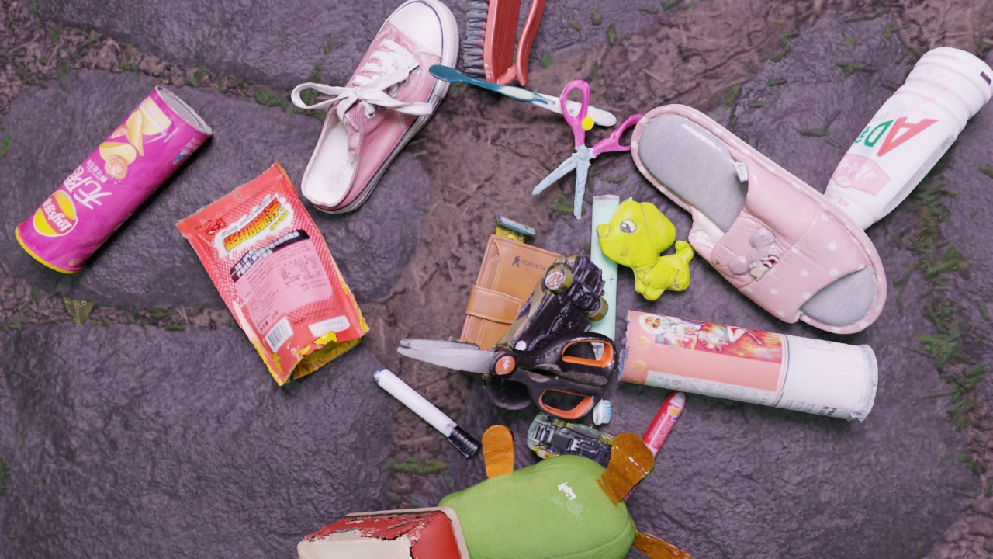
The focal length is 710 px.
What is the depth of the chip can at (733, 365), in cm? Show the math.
Opposite edges: (625, 347), (877, 386)
Physical span parallel to the image plane ≈ 23.3 cm
Span in pixels = √((877 − 625)² + (386 − 347)²) = 255 px
Distance = focal length × physical span ÷ span in pixels = 710 × 23.3 ÷ 255 = 64.9 cm
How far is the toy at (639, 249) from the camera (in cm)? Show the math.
Opposite edges: (615, 209), (686, 289)
Physical span parallel to the image plane ≈ 10.2 cm
Span in pixels = √((686 − 615)² + (289 − 209)²) = 107 px
Distance = focal length × physical span ÷ span in pixels = 710 × 10.2 ÷ 107 = 67.7 cm
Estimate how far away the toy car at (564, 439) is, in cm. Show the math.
Opposite edges: (528, 431), (610, 455)
Physical span parallel to the image plane ≈ 8.3 cm
Span in pixels = √((610 − 528)² + (455 − 431)²) = 85 px
Distance = focal length × physical span ÷ span in pixels = 710 × 8.3 ÷ 85 = 69.3 cm
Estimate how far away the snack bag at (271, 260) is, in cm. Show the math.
Opposite edges: (226, 193), (329, 362)
Physical span parallel to the image plane ≈ 20.0 cm
Span in pixels = √((329 − 226)² + (362 − 193)²) = 198 px
Distance = focal length × physical span ÷ span in pixels = 710 × 20.0 ÷ 198 = 71.7 cm
